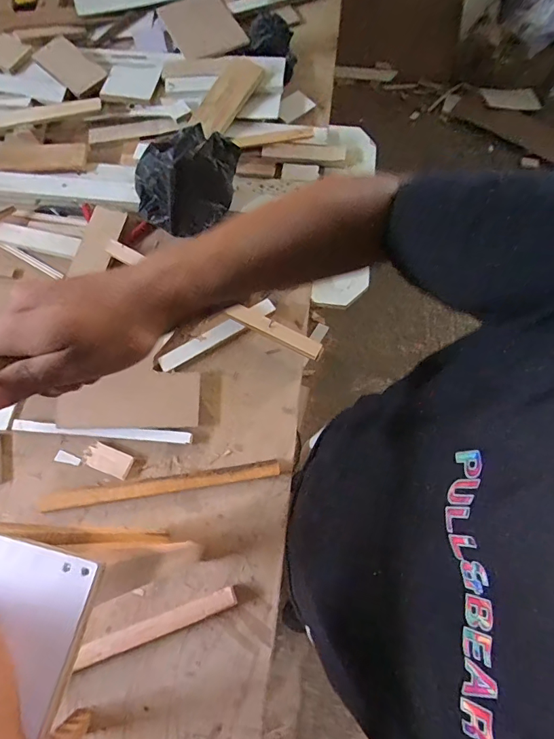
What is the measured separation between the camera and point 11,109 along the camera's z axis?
3.373 feet

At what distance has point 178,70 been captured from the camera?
1030mm

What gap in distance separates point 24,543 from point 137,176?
0.790 metres

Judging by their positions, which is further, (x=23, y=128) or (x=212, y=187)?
(x=23, y=128)

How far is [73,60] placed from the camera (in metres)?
1.061

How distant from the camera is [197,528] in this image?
740 mm

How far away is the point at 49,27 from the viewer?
3.726 feet

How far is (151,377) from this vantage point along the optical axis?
2.638 feet

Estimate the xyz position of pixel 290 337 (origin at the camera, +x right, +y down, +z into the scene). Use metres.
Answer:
(0.026, -0.061, 0.811)

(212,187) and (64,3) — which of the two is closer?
(212,187)

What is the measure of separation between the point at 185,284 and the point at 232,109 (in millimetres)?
909

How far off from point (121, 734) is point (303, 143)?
1.165m

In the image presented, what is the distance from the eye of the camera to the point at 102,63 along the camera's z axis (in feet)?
3.572

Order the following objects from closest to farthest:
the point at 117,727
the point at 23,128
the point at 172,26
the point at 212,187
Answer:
the point at 117,727, the point at 212,187, the point at 23,128, the point at 172,26

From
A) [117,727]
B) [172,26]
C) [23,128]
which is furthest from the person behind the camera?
[172,26]

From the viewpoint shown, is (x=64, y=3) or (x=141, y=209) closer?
(x=141, y=209)

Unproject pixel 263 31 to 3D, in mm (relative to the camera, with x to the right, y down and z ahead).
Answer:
(-32, -825, 1049)

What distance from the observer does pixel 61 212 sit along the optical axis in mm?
959

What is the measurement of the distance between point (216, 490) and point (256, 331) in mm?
304

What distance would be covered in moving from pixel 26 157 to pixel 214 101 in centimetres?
45.5

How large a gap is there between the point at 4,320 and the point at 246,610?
611 mm

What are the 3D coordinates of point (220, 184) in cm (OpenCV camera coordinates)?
(-11.7, -38.1, 88.4)

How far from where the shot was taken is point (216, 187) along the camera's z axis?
0.881 m
